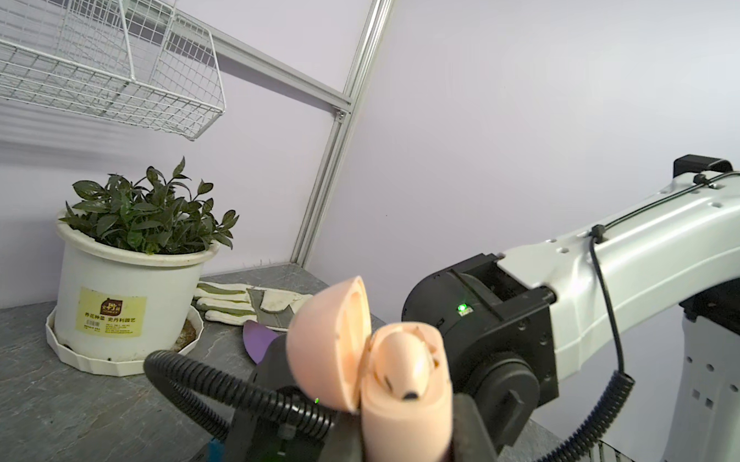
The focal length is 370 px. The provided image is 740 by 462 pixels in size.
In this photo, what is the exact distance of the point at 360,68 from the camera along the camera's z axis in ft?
2.847

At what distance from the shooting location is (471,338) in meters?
0.174

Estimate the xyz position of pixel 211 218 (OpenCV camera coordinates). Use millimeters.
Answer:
(-195, -16, 480)

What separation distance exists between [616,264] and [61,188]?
0.638 metres

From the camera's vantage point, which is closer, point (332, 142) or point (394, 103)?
point (394, 103)

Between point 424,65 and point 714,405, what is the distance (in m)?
0.734

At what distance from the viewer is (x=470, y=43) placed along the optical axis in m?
0.763

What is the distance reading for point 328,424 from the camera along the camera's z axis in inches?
6.30

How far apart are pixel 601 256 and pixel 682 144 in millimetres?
586

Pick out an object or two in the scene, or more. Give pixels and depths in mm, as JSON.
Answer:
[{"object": "peach charging case", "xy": [406, 434], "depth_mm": 75}]

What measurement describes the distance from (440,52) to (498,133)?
0.220 metres

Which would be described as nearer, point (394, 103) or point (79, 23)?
point (79, 23)

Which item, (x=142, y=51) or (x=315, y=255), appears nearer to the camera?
(x=142, y=51)

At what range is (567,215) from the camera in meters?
0.687

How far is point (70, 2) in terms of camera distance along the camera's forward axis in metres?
0.415

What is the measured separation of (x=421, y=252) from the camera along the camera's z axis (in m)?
0.838

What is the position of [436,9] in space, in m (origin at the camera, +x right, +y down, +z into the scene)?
(0.152, -0.464, 0.796)

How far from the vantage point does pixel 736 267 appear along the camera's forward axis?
0.224 metres
